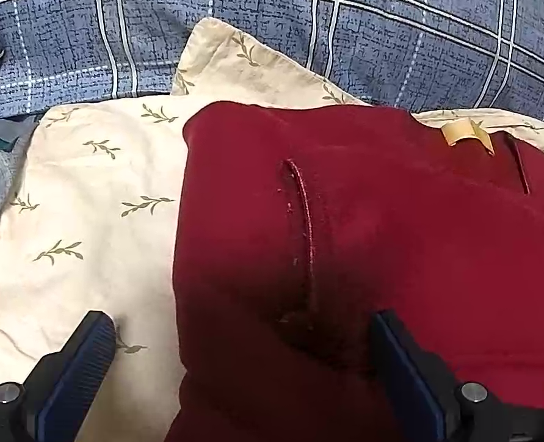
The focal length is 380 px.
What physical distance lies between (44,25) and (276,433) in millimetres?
279

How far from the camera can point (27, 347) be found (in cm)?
10.9

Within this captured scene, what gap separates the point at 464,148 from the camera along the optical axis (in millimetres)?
225

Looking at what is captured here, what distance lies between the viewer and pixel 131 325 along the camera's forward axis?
0.12 metres

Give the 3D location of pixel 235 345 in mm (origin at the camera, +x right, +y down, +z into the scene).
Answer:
(-10, 36, 105)

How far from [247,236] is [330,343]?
43 millimetres

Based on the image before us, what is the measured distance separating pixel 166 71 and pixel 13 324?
193 millimetres

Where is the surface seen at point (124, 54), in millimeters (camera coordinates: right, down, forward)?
(-101, -116, 230)

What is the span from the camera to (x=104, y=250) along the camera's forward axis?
0.15 meters

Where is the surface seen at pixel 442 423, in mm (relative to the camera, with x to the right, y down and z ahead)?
(39, 46, 70)

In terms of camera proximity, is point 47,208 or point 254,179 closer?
point 254,179

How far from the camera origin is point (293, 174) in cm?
13.3

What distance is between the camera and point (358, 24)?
0.23m

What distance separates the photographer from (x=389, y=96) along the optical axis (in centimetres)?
26.3

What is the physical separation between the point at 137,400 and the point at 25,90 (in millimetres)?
247

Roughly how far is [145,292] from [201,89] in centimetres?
14.1

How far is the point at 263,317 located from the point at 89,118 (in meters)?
0.18

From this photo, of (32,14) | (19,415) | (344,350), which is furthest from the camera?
(32,14)

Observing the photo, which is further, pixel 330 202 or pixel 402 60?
pixel 402 60

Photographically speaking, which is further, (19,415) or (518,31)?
(518,31)

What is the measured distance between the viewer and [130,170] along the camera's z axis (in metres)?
0.18

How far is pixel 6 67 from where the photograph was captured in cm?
22.1

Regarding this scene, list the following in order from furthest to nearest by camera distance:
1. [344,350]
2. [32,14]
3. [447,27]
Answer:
[447,27]
[32,14]
[344,350]
